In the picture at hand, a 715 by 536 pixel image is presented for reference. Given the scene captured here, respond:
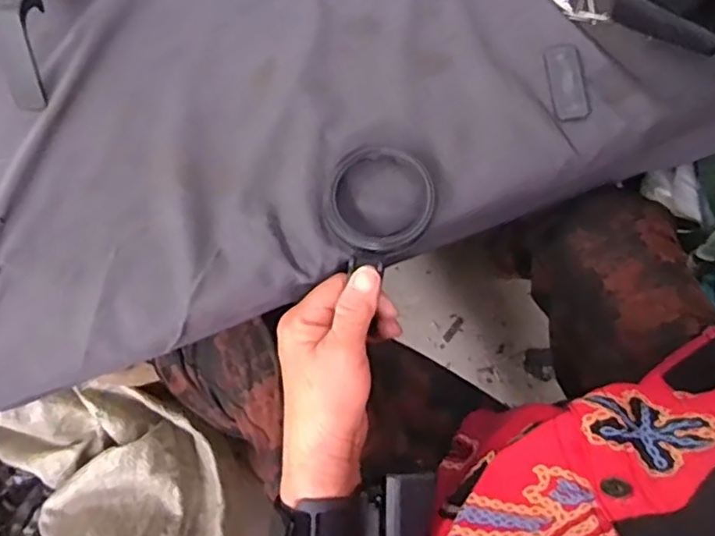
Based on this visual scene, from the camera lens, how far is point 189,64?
1.361 feet

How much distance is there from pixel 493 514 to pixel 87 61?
390mm

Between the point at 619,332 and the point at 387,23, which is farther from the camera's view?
the point at 619,332

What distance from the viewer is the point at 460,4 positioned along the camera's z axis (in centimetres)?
41.5

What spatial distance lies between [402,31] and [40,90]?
248 millimetres

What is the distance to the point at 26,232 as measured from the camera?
394 millimetres

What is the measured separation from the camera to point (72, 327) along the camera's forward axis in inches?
15.10

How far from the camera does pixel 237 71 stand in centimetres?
41.2

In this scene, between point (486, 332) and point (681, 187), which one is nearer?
point (681, 187)

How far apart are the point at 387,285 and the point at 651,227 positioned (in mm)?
447

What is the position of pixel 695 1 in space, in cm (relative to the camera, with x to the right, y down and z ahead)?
(19.6, -15.4, 33.3)

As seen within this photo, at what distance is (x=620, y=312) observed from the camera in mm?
454

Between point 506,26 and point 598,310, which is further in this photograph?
point 598,310

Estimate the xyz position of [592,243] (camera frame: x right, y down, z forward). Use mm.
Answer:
(181, -21, 463)

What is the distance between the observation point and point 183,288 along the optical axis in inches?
15.18

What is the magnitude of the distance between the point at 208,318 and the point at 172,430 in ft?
1.024

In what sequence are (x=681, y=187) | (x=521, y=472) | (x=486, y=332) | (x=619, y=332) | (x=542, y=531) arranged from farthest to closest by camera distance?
1. (x=486, y=332)
2. (x=681, y=187)
3. (x=619, y=332)
4. (x=521, y=472)
5. (x=542, y=531)

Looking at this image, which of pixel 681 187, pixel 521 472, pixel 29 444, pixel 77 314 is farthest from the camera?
pixel 681 187

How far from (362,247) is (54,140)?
8.72 inches

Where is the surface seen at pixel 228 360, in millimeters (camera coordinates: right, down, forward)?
(-90, 63, 442)

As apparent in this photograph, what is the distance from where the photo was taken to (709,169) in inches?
28.35

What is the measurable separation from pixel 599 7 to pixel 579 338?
25.4 centimetres

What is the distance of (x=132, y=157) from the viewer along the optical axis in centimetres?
40.5
